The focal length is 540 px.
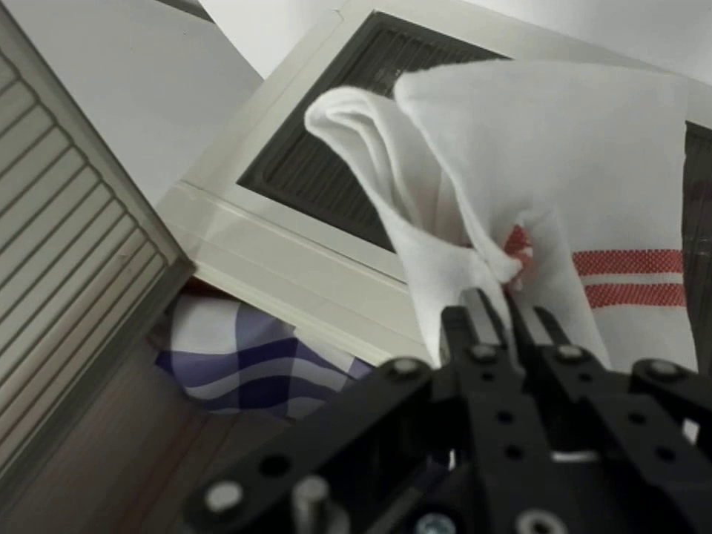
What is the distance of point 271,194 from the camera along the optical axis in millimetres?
359

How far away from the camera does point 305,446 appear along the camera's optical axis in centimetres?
9.6

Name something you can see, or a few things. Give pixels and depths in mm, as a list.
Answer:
- open ribbed door (27, 222): 246 mm
- blue-and-white checked cloth (243, 356): 381 mm

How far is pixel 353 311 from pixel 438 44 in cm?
24.9

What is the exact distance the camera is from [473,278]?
167 mm

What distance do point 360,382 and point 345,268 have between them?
221 millimetres

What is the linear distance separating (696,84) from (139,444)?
0.532 m

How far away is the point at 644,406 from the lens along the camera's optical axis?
99 mm

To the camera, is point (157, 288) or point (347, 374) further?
point (347, 374)

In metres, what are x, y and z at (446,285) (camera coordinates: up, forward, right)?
(-0.006, 0.172, 0.029)

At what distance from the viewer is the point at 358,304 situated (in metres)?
0.325

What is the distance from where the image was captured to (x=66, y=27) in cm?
81.2

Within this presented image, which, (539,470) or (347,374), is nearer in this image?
(539,470)

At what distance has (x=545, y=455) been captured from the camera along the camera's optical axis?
0.086 metres

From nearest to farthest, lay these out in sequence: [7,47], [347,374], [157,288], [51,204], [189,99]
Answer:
1. [7,47]
2. [51,204]
3. [157,288]
4. [347,374]
5. [189,99]

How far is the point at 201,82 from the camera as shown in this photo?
763mm

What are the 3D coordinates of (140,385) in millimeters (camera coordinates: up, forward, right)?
(-89, 421, -161)
